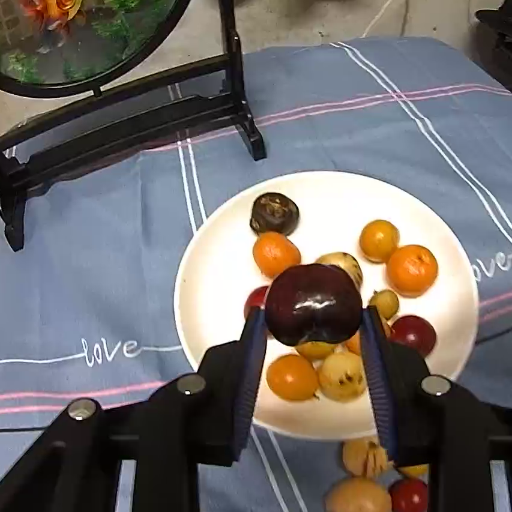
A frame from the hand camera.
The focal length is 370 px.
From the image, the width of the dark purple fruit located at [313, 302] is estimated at 3 cm.
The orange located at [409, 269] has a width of 5 cm.
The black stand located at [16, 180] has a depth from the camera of 37 cm.
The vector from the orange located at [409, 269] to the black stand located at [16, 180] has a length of 49 cm.
